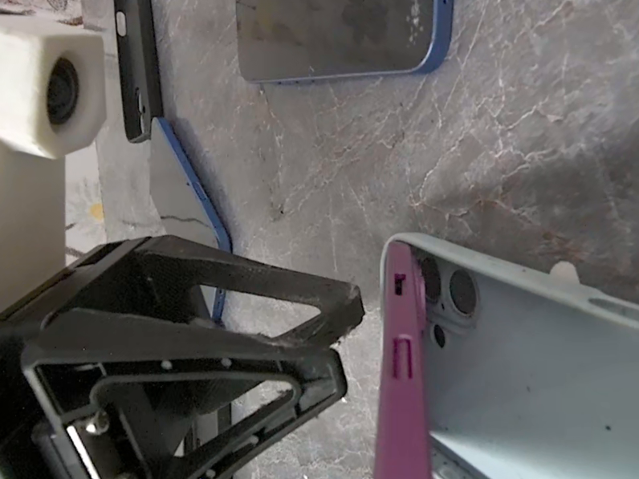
What's the depth of the point at (x=571, y=241) in this frame, in metres? Tell me briefly. The z-distance from the camera to the point at (x=571, y=241) is 0.134 m.
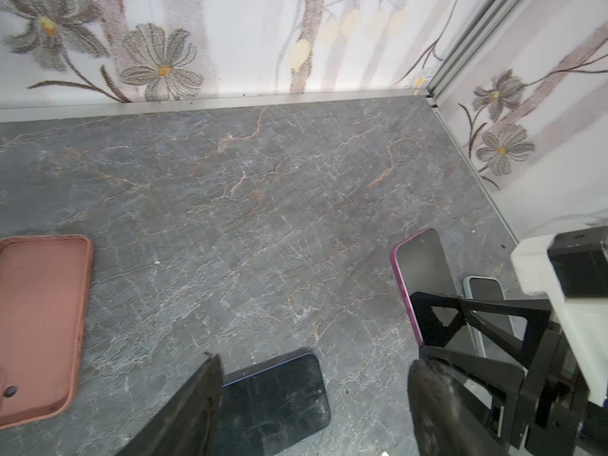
What's the depth of the point at (x=24, y=92) in this frame, in metres? Tell me briefly. The z-distance from the camera to the point at (x=24, y=92) is 0.320 m.
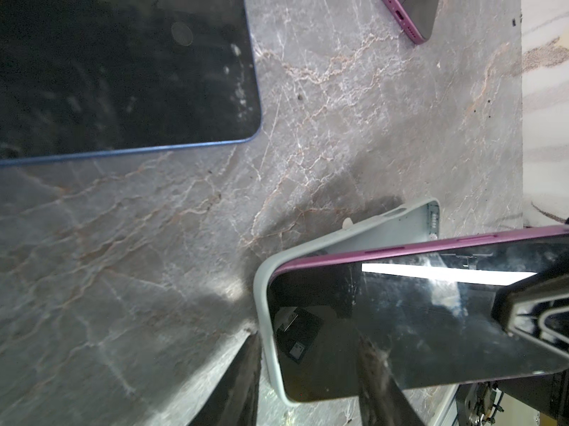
What's the depth of the point at (x=467, y=198) in this frame, in metres? Tell me briefly. The z-distance from the camera to the point at (x=467, y=198) is 0.242 m.
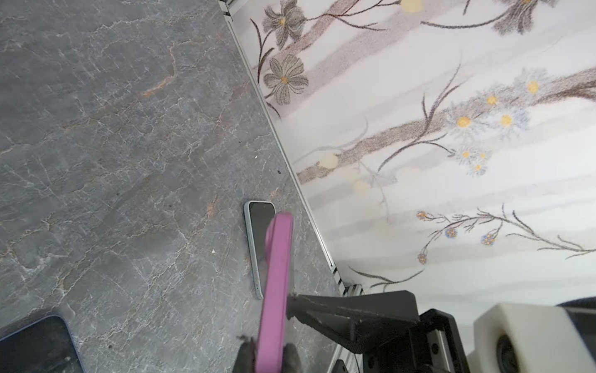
What's the depth of the point at (x=440, y=112) in this frame, in metres? Tell me briefly. The z-distance from the camera to the point at (x=440, y=112) is 0.560 m.
